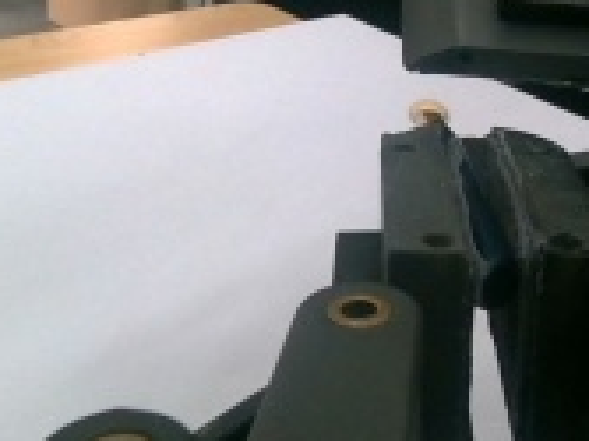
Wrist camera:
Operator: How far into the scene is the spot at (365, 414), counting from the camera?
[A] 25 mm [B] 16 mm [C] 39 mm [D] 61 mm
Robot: [D]
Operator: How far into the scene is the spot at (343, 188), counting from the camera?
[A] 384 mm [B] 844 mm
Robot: [A]
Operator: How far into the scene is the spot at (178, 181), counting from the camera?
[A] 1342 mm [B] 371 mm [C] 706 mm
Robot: [B]
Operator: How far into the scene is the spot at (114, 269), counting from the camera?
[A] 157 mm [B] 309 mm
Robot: [B]
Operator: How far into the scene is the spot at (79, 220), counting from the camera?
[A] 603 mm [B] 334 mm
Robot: [B]
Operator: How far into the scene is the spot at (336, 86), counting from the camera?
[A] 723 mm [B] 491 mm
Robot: [B]
